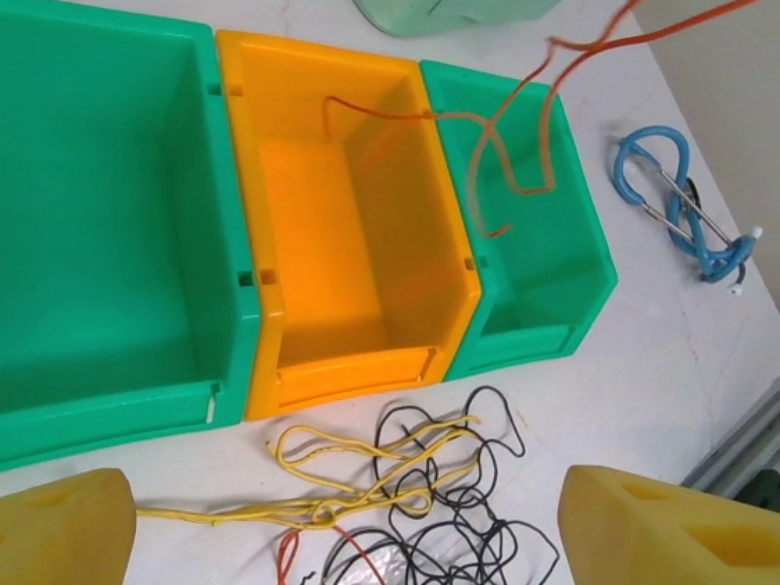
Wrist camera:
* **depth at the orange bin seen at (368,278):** 34.5 cm.
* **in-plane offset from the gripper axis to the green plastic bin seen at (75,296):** 12.9 cm left, then 4.4 cm down.
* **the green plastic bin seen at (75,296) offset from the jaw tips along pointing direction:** 16.6 cm.
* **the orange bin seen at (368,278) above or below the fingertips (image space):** Above.
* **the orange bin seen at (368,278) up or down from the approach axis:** Down.
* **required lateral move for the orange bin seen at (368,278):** Right.
